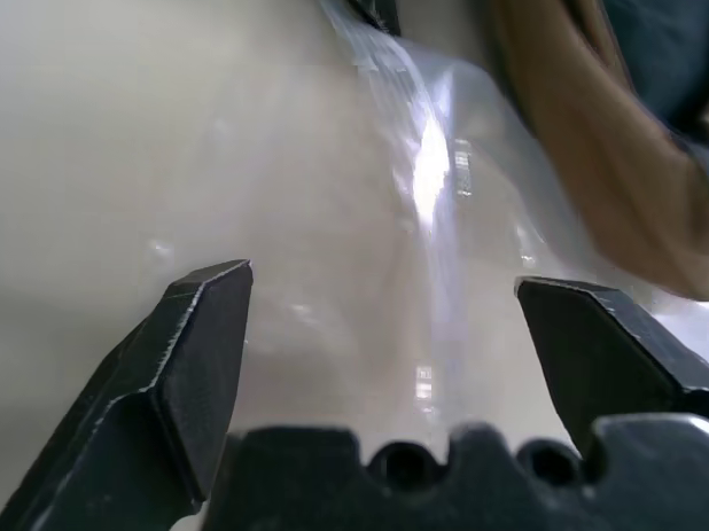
From the lens, point x=231, y=12 is about 11 centimeters away.
In this image, the depth of point x=208, y=304 is roughly 8 centimeters.
As far as I can tell, point x=322, y=142 is 12 centimeters from the camera.
Measured point to point, point x=327, y=315 and point x=231, y=12 are 8 centimeters apart.
